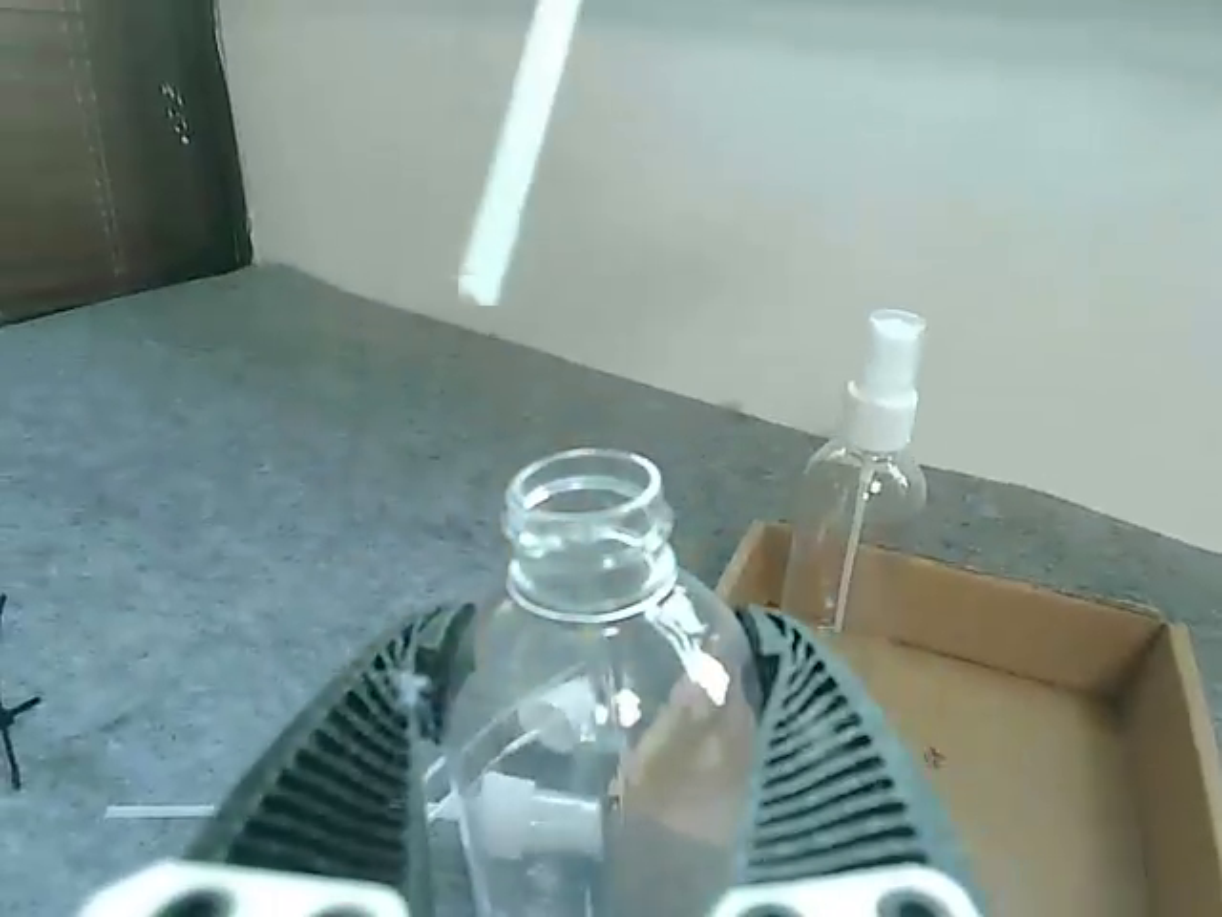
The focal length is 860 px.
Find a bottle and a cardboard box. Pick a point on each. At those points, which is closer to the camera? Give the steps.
Bottle: pixel (863, 482), depth: about 28.0 cm
Cardboard box: pixel (1054, 715), depth: about 31.2 cm
Depths: 28.0 < 31.2
Answer: bottle
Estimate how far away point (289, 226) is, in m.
0.70
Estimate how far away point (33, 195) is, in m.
0.60
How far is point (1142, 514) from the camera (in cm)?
42.5
